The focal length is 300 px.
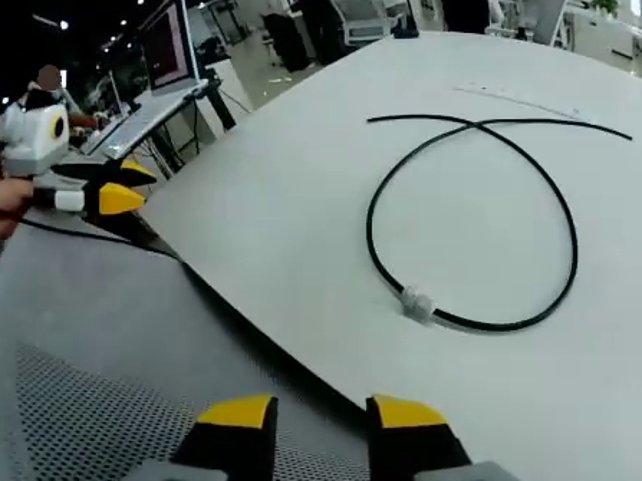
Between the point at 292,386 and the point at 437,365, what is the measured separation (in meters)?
0.126

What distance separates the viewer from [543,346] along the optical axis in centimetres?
18.7

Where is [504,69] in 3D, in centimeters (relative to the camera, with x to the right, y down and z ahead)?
(42.8, -41.8, 53.8)

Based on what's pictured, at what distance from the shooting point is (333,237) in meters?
0.338

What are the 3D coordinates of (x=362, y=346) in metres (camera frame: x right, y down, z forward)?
(0.035, 0.090, 0.244)

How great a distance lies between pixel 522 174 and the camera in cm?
31.4

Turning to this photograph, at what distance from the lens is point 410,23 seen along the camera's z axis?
224.2 cm

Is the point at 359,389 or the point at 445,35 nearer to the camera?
the point at 359,389

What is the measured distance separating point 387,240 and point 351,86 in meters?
0.486

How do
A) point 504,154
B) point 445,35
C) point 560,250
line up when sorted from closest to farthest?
1. point 560,250
2. point 504,154
3. point 445,35

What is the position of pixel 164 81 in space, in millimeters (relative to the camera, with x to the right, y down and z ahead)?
(-407, -426, 639)

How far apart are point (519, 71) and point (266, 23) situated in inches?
139.19

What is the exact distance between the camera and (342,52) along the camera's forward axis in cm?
291.1

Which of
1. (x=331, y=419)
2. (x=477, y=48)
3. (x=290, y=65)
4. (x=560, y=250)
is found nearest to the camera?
(x=331, y=419)

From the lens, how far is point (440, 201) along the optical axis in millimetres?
325

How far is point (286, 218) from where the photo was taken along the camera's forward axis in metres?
0.385

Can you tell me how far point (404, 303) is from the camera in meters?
0.257

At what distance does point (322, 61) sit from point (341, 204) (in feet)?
11.501

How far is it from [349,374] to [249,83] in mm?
4352

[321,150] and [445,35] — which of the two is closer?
[321,150]

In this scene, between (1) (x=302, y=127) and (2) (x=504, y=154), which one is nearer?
(2) (x=504, y=154)

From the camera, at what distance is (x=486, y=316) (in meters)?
0.224

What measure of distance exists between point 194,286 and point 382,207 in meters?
0.254
